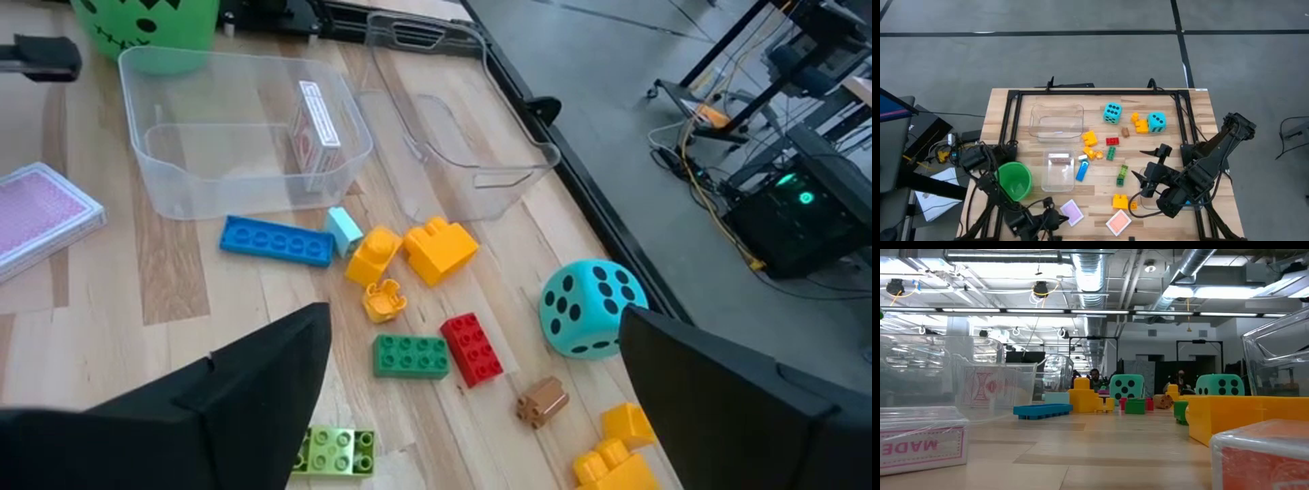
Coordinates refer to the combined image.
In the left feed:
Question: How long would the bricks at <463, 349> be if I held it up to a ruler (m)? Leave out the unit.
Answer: 0.065

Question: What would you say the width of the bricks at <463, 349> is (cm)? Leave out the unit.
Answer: 3.6

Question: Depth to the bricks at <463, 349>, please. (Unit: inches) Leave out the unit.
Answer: 16.2

